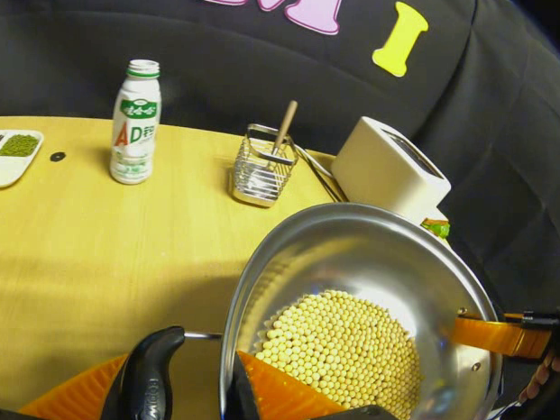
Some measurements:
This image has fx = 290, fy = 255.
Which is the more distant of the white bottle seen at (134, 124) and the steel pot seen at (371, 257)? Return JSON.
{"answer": "white bottle"}
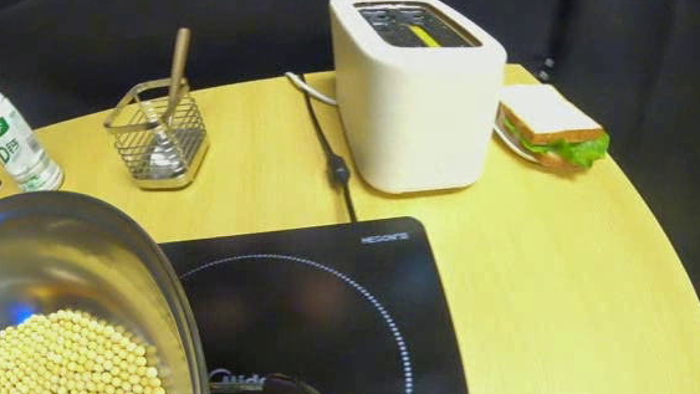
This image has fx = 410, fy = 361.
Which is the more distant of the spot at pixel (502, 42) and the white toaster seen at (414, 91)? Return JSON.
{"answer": "spot at pixel (502, 42)"}
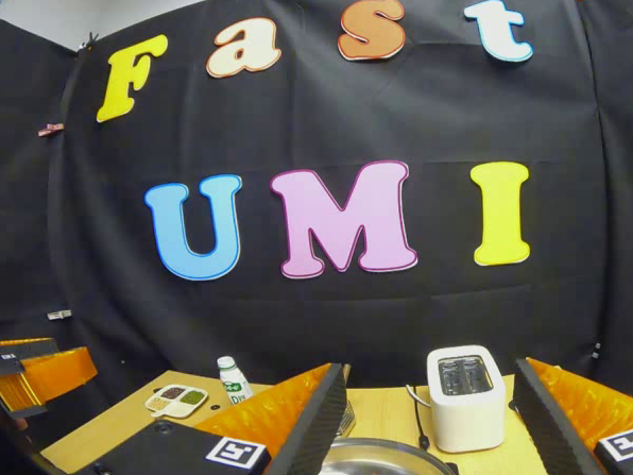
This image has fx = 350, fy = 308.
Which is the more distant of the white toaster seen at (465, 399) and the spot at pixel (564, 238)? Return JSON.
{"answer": "spot at pixel (564, 238)"}
